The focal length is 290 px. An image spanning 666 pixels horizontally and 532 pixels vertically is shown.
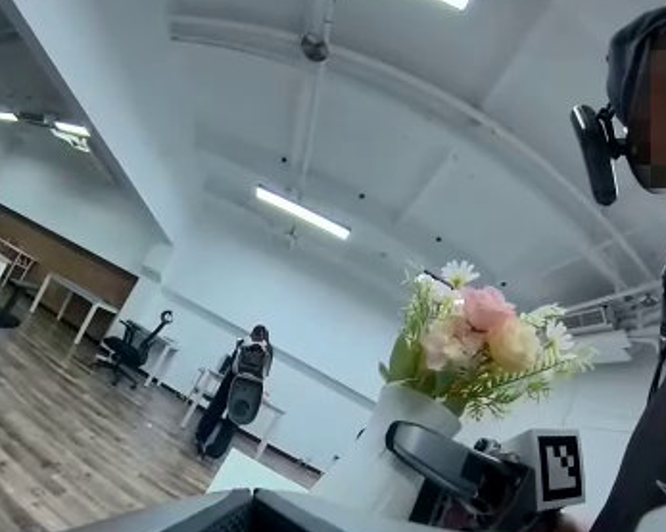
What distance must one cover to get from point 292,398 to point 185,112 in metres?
4.465

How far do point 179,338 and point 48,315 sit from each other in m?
2.552

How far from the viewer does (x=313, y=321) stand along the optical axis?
4633 millimetres

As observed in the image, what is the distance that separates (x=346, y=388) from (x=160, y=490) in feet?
11.499

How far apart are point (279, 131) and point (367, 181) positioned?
122.9 centimetres

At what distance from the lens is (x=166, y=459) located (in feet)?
5.405

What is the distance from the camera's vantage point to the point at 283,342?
173.74 inches

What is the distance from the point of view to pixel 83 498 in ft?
2.383

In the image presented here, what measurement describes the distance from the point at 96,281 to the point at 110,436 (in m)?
3.864

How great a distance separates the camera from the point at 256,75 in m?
2.988

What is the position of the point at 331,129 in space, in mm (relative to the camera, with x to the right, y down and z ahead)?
(26, -1537, 3354)

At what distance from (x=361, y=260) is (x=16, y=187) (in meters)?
7.336

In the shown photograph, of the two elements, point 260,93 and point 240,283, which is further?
point 240,283

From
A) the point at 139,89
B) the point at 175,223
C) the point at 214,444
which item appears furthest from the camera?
the point at 175,223

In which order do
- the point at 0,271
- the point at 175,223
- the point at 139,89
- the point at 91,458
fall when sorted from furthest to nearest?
the point at 175,223 > the point at 139,89 > the point at 0,271 > the point at 91,458

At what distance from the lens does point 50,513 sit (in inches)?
20.16

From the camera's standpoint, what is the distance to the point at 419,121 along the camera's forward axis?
285.3 centimetres

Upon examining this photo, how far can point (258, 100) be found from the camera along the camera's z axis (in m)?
3.279

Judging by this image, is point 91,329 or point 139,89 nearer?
point 139,89

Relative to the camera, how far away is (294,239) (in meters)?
4.725

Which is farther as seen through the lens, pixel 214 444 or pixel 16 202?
pixel 16 202

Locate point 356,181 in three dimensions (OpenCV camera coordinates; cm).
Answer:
(30.7, -107.2, 387.5)

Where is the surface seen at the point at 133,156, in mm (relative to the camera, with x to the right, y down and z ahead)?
(-2227, -1442, 2951)
